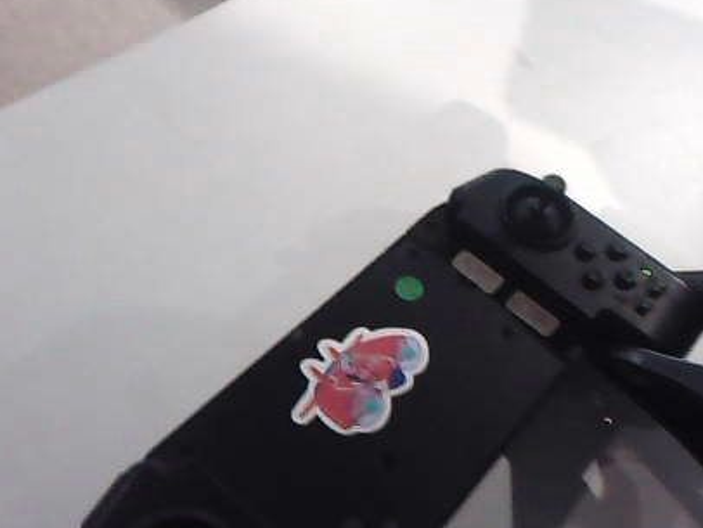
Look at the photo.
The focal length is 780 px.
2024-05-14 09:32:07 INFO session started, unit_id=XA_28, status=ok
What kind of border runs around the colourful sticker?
A white outline
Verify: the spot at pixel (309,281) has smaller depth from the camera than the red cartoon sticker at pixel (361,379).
No
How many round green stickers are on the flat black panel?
There is one round green sticker on the panel.
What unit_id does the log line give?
XA_28
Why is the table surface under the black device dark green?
The table surface isn't dark green; it is white.
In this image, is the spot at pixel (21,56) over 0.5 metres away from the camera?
Yes
